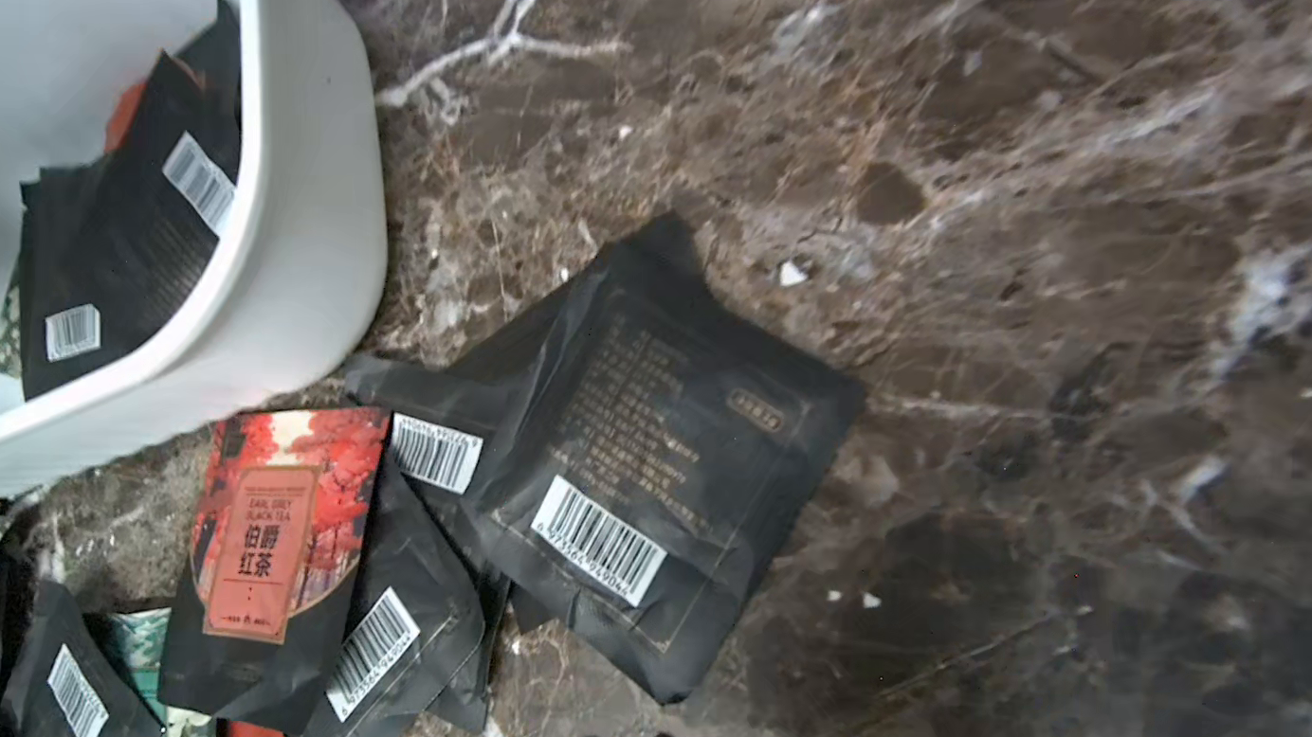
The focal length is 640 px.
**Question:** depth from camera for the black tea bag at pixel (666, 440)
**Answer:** roughly 16.6 cm

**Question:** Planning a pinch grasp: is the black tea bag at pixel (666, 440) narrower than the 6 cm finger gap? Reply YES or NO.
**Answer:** NO

